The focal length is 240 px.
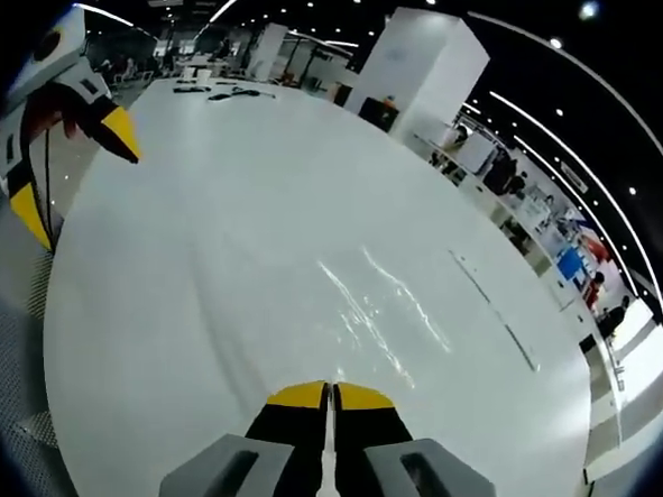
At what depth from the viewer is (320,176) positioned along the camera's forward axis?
41.5 centimetres

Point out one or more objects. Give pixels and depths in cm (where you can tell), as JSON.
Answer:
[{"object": "bag", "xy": [375, 312], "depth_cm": 23.4}, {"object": "mesh chair", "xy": [2, 351]}]

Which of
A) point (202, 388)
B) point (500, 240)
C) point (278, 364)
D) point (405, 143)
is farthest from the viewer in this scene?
point (405, 143)

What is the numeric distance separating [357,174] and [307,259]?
1.017ft

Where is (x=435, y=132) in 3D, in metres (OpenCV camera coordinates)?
(1.124, -1.278, 2.172)

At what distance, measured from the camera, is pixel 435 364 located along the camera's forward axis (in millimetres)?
212

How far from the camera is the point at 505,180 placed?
172.6cm

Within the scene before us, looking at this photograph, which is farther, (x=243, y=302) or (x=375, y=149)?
(x=375, y=149)

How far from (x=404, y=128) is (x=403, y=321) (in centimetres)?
258.2

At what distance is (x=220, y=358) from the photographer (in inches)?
5.65

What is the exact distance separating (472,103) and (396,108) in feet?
12.418

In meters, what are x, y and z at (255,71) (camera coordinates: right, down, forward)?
(-1.794, -4.339, 4.300)

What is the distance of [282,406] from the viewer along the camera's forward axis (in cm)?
7.5

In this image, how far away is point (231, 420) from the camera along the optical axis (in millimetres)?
115

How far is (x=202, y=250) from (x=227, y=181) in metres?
0.138

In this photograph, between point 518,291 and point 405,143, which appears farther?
point 405,143

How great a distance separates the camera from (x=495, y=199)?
1776 millimetres

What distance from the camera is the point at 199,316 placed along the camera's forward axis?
15.9 centimetres
